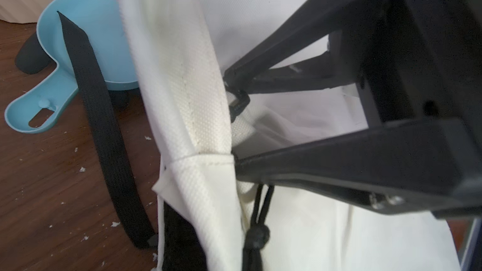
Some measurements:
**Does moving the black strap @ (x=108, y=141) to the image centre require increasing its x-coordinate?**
Yes.

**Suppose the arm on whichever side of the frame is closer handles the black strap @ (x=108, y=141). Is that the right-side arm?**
No.

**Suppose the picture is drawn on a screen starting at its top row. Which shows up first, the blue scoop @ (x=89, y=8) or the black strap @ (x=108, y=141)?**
The blue scoop.

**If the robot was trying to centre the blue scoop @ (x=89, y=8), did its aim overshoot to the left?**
No.

